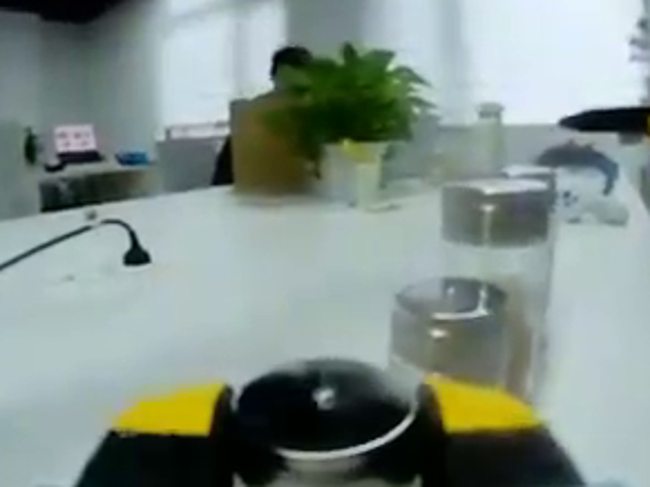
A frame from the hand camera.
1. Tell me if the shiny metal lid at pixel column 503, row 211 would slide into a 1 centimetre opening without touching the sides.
No.
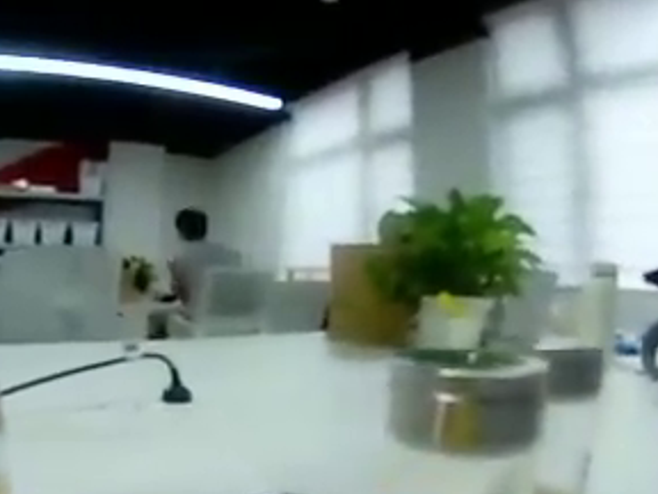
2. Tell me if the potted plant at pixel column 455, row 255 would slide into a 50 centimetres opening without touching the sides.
Yes.
